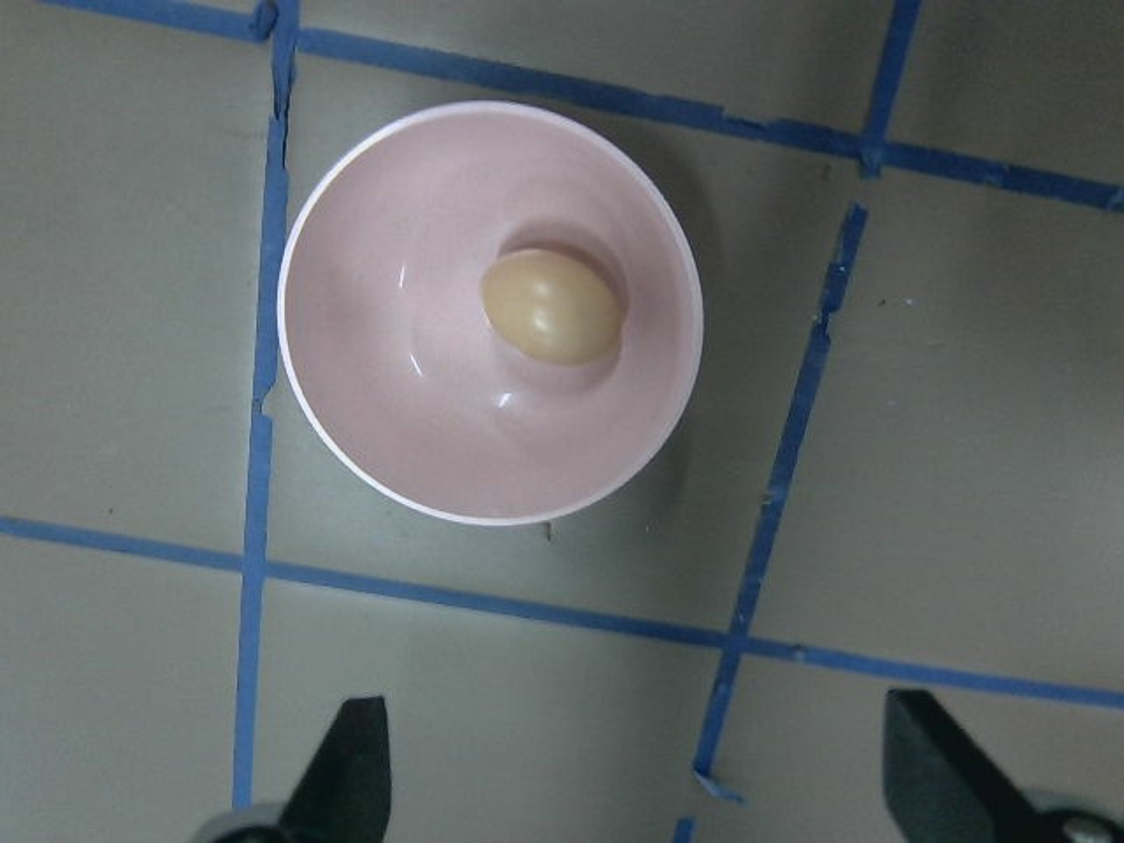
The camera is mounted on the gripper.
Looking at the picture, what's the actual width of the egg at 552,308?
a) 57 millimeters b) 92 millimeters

a

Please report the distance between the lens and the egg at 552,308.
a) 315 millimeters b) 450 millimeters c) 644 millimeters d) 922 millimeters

a

